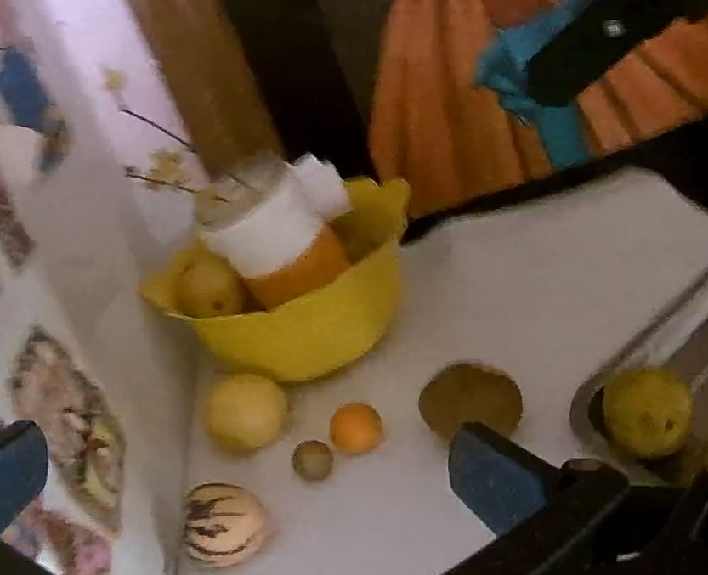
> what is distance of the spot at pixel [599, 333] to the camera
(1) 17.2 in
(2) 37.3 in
1
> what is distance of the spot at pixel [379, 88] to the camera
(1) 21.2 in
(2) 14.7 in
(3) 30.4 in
3
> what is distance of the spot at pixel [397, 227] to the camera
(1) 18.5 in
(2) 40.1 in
1
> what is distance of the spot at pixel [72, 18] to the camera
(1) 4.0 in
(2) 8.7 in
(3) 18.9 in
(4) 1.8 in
3
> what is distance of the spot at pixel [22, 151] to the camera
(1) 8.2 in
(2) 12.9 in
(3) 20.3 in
2
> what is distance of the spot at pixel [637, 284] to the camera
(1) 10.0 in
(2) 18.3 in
2
